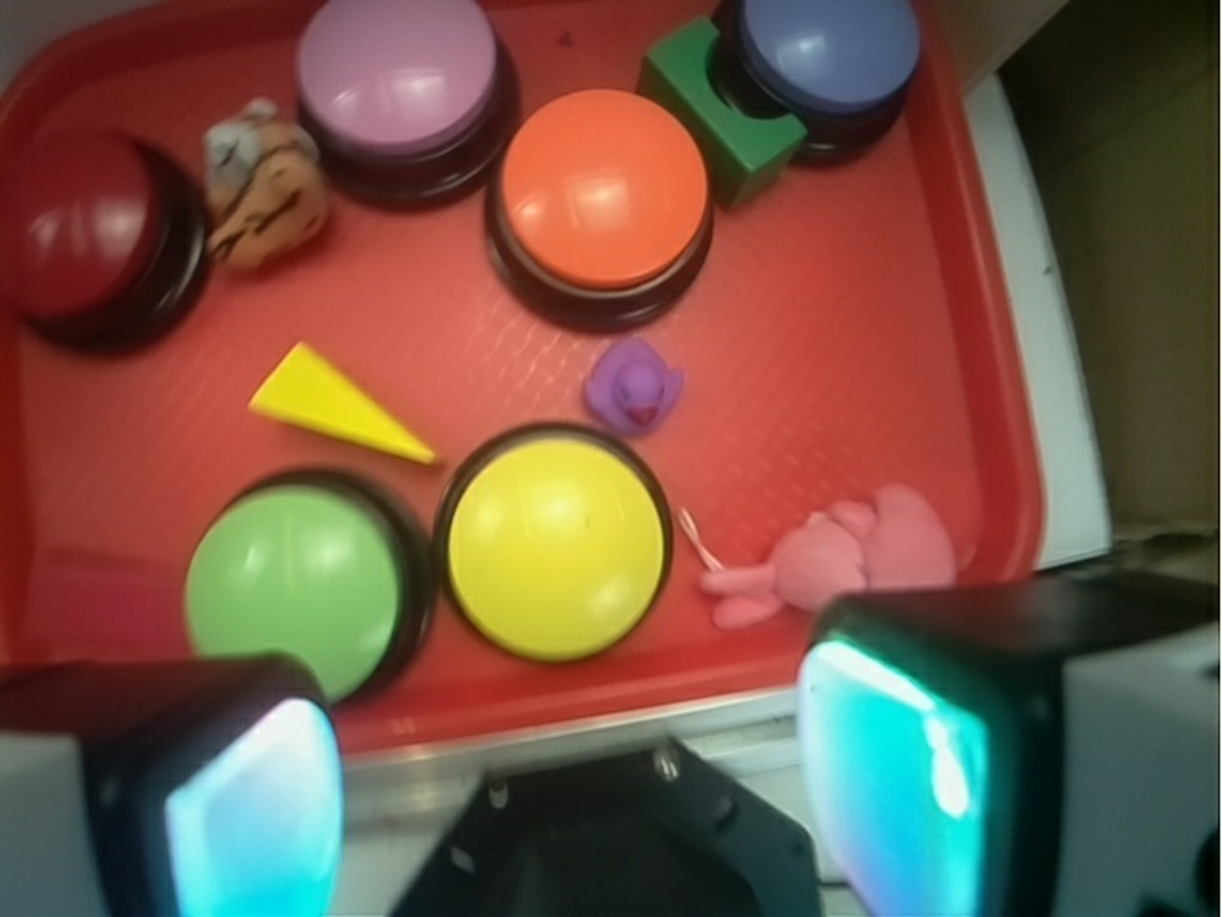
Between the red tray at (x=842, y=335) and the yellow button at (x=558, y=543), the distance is 146 mm.
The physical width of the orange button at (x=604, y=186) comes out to 72 mm.
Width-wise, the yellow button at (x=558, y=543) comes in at 72 mm.
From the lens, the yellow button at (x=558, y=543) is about 202 mm away.
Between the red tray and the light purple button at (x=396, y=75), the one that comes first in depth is the light purple button.
